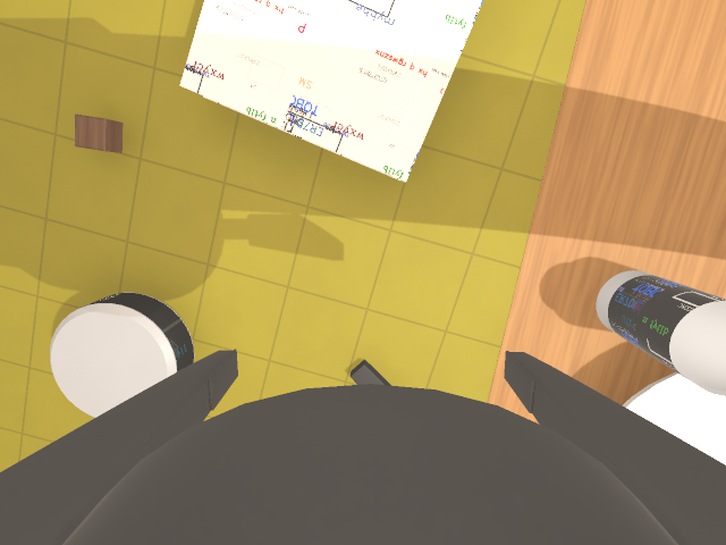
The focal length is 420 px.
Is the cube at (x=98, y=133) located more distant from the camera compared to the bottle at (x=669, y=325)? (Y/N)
Y

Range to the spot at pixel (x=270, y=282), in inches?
Roughly 11.4 inches from the viewpoint.

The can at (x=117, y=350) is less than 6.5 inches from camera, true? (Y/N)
N

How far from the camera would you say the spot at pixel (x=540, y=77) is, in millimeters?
I'd say 255 millimeters.

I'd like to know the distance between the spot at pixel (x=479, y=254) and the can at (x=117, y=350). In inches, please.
The distance is about 9.6 inches.

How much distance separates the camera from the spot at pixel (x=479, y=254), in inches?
It's about 11.0 inches away.

